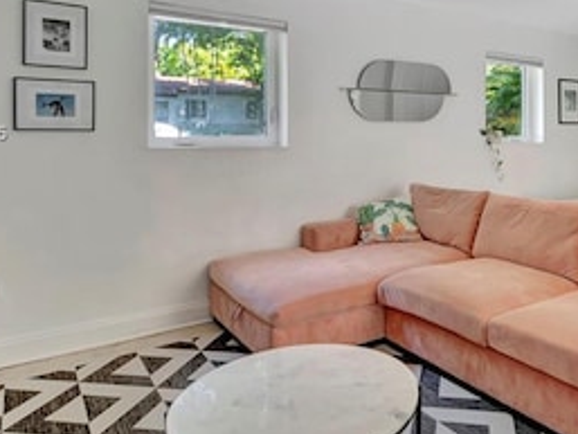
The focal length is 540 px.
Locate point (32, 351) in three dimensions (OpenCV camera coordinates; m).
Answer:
(-1.20, 0.63, 3.31)

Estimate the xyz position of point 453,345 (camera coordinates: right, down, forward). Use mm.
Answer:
(772, 585, 2470)

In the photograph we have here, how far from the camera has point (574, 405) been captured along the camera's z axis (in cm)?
184

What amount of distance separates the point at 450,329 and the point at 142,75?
2232mm

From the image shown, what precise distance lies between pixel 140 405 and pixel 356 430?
139cm

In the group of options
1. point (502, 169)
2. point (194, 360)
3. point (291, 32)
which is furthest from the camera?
point (502, 169)

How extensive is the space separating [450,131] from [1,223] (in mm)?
3066

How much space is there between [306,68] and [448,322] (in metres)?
2.10

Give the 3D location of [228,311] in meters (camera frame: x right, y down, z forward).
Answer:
(-0.27, 0.49, 3.30)

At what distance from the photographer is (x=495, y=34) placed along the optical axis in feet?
14.7

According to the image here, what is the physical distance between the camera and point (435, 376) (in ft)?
8.62

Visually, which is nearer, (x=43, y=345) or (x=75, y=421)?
(x=75, y=421)

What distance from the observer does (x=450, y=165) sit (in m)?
4.43

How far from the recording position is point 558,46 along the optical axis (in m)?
4.87

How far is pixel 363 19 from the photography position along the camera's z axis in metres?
3.87

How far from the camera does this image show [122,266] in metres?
3.44

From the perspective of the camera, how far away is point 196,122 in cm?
361

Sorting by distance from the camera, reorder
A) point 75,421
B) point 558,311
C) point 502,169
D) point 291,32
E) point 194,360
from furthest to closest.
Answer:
point 502,169
point 291,32
point 194,360
point 75,421
point 558,311

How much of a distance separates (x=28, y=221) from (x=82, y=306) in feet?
1.74

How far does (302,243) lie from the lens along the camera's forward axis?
12.6 ft

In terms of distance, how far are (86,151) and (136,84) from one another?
0.45 m

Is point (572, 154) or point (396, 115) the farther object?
point (572, 154)

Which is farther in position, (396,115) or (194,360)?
(396,115)
